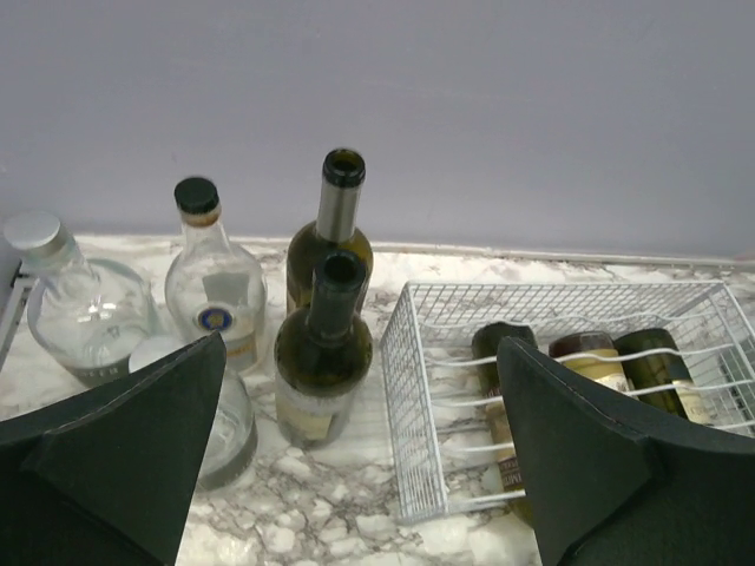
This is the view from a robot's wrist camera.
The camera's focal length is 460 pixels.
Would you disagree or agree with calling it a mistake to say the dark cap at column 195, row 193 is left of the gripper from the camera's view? Disagree
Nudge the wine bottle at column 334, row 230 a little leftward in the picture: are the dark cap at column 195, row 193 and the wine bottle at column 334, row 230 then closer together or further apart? Closer together
